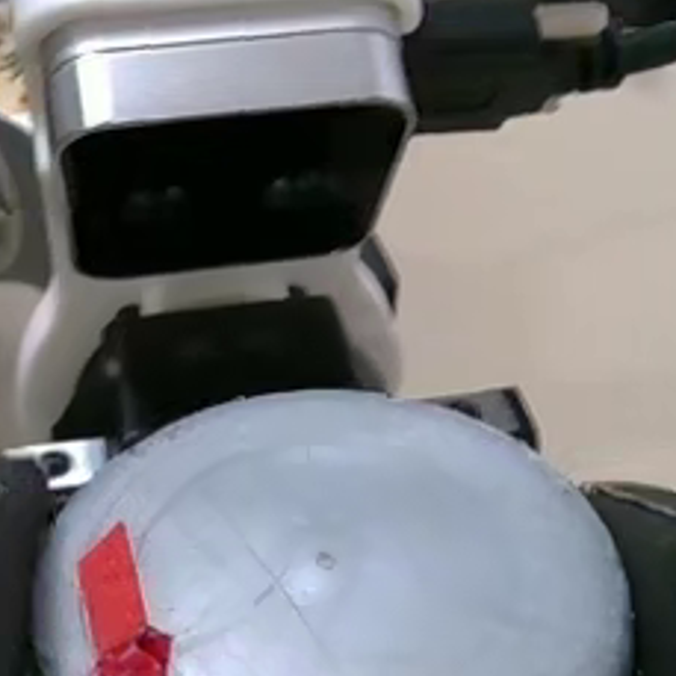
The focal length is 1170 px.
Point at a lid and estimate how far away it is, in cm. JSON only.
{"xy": [320, 636], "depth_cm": 8.6}
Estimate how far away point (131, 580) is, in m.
0.091
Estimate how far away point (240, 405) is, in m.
0.110
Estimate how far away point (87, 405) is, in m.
0.169
